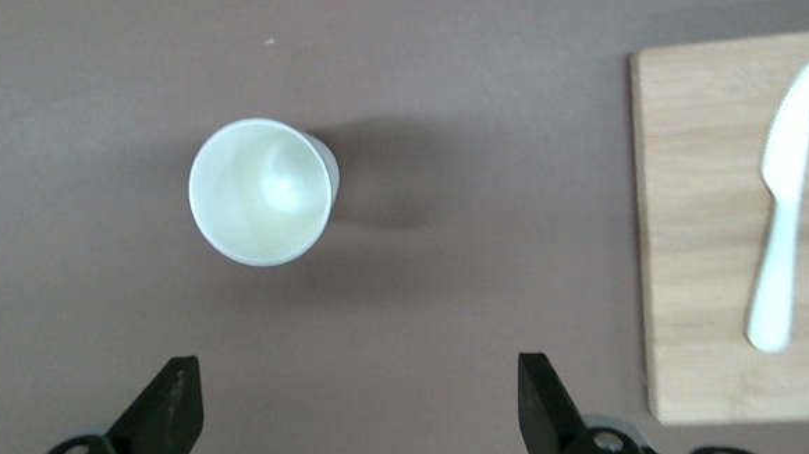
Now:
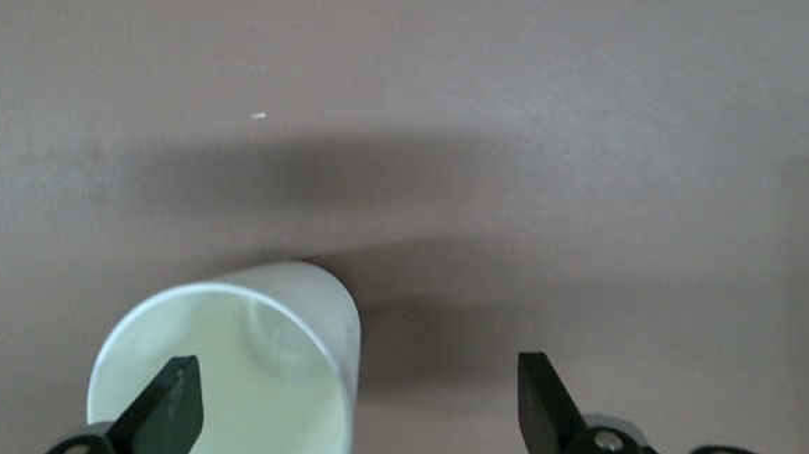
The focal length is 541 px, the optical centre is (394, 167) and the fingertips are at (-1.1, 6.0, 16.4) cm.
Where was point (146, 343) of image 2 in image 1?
[212, 176]
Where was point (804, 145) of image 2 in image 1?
[610, 48]
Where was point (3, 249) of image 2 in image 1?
[105, 136]
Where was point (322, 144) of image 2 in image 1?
[310, 57]
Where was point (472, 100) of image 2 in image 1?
[405, 27]
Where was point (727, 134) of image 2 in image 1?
[564, 42]
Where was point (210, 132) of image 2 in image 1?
[238, 53]
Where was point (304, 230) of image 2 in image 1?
[300, 113]
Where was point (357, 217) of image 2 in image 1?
[333, 104]
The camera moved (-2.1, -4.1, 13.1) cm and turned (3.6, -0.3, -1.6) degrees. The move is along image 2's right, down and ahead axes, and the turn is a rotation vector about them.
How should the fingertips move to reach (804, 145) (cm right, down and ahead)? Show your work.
In image 1: (610, 48)
Lens distortion: small
Without the rotation = (610, 48) rotated by (-3.6, 0.3, 1.6) degrees = (614, 89)
Parallax in x = 614 - 804 = -190 px
Pixels from centre = 614 - 394 = 220 px
Depth = (focal length * move right - pixels from centre * move ahead) / parallax = (541 * (-2.1) - 220 * 13.1) / (-190) = (-1136.1 - 2882) / (-190) = -4018.1 / (-190) = 21.1 cm
Right of the camera: about 16.2 cm
Down from the camera: about -0.9 cm
From the fingertips = (right, down, depth) - fingertips = (16.2, -0.9, 21.1) - (-1.1, 6.0, 16.4) = (17.3, -6.9, 4.7) cm
Is that point where the fingertips would close? no
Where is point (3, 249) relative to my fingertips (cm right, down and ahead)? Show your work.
In image 1: (105, 136)
Lens distortion: small
Without the rotation = (105, 136) rotated by (-3.6, 0.3, 1.6) degrees = (110, 162)
Parallax in x = 110 - 3 = 107 px
Pixels from centre = 110 - 394 = -284 px
Depth = (focal length * move right - pixels from centre * move ahead) / parallax = (541 * (-2.1) - (-284) * 13.1) / 107 = (-1136.1 - (-3720.4)) / 107 = 2584.3 / 107 = 24.2 cm
Right of the camera: about -17.8 cm
Down from the camera: about 3.7 cm
From the fingertips = (right, down, depth) - fingertips = (-17.8, 3.7, 24.2) - (-1.1, 6.0, 16.4) = (-16.7, -2.3, 7.8) cm
Is that point where the fingertips would close? no
